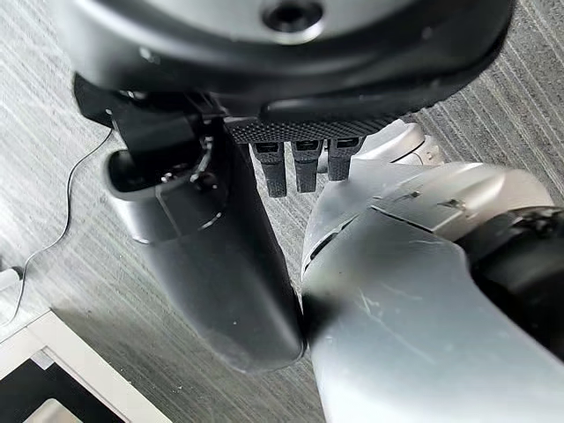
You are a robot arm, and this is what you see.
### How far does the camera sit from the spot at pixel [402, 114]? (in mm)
Approximately 61 millimeters

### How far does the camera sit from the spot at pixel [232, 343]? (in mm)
Approximately 81 millimeters

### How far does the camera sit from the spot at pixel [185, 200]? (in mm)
Approximately 55 millimeters

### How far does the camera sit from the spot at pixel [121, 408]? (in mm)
Approximately 926 millimeters

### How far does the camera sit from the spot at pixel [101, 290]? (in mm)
Approximately 969 millimeters

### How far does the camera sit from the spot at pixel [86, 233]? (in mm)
Approximately 883 millimeters

